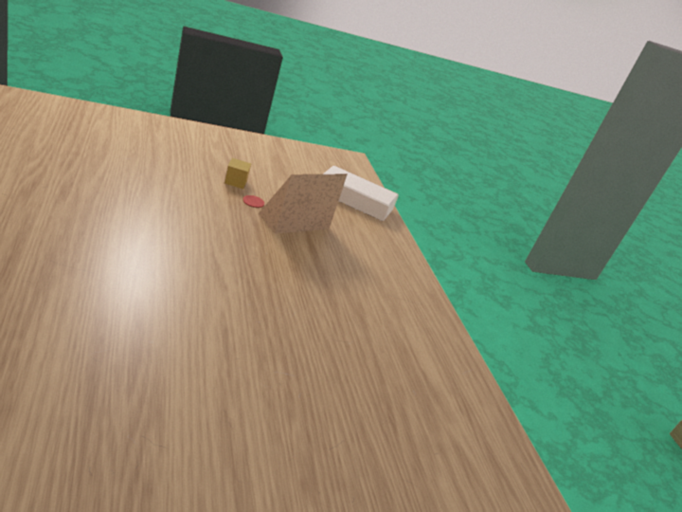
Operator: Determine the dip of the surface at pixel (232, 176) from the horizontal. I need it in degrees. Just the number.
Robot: 90
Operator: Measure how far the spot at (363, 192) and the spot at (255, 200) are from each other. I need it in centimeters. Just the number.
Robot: 13.8
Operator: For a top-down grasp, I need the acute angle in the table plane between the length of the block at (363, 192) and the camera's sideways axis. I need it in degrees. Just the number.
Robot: 21
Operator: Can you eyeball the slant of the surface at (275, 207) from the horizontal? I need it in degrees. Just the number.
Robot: 90
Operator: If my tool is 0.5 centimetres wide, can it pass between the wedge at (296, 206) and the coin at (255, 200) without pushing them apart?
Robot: yes
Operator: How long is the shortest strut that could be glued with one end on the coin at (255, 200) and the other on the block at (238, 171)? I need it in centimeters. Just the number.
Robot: 1.6
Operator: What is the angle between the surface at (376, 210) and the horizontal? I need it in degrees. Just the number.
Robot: 90
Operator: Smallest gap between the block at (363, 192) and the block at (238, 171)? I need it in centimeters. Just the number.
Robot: 8.9
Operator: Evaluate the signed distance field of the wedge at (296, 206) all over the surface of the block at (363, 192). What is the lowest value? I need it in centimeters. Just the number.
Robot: 5.1
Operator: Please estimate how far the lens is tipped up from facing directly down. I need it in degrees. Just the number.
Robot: 59
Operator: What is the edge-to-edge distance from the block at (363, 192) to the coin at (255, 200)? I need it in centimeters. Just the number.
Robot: 8.8
